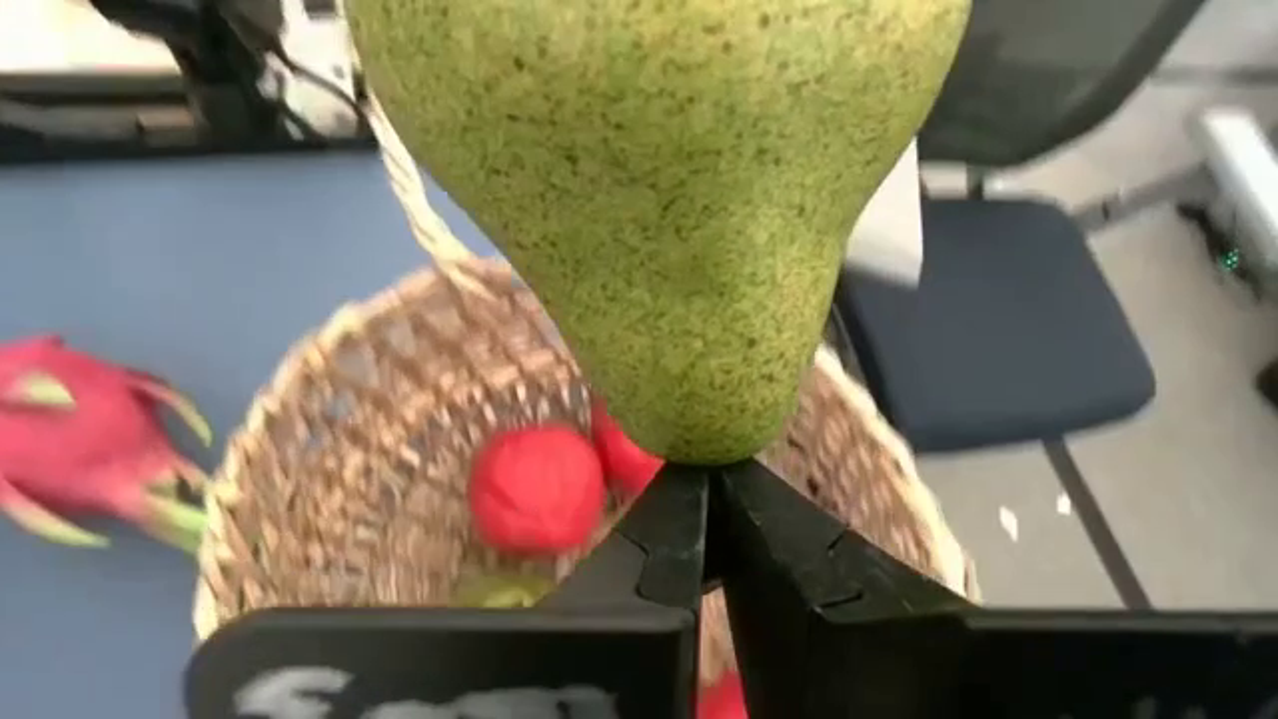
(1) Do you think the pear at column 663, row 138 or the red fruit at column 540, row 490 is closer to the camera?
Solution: the pear
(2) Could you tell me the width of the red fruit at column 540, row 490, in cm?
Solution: approximately 7.3 centimeters
